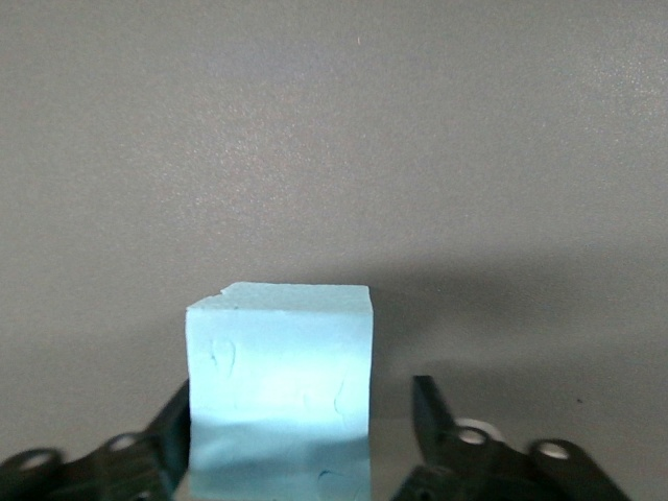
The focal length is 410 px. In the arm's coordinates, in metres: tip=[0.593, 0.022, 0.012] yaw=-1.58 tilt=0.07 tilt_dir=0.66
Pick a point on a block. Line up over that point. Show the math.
Block: pixel (280, 377)
Spot straight below the gripper: (311, 407)
Offset right in the picture ≈ -0.002 m
Offset up in the picture ≈ 0.029 m
Picture right, in the arm's axes = (cos(yaw), sin(yaw)) = (cos(-1.58), sin(-1.58)) = (-0.009, -1.000)
Picture up, in the arm's axes = (-sin(yaw), cos(yaw)) = (1.000, -0.009)
Move = offset right * picture right + offset up * picture up = -0.002 * (-0.009, -1.000) + 0.029 * (1.000, -0.009) = (0.029, 0.002) m
New position = tip + move = (0.593, 0.022) + (0.029, 0.002) = (0.622, 0.024) m
Distance to move = sqrt(0.029^2 + 0.002^2) = 0.029 m
Lined up already (within 0.02 m)? 0.029 >= 0.02, so no
